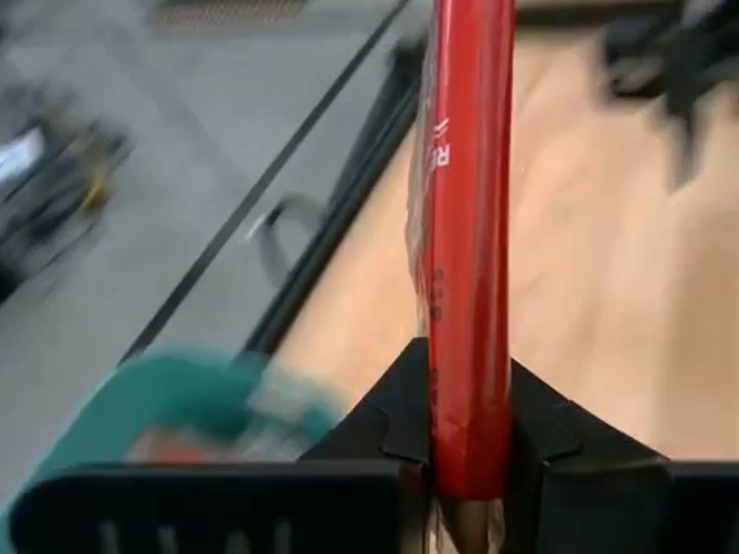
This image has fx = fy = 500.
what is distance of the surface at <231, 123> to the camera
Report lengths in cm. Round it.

Depth: 256 centimeters.

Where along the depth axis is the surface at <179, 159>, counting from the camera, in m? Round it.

2.49 meters or so.

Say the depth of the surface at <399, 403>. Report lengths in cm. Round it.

About 7 centimeters.

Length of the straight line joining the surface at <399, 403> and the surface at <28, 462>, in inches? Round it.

That's roughly 76 inches.

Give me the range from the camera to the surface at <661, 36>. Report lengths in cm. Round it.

Its depth is about 28 centimeters.

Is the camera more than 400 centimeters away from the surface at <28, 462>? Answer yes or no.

no

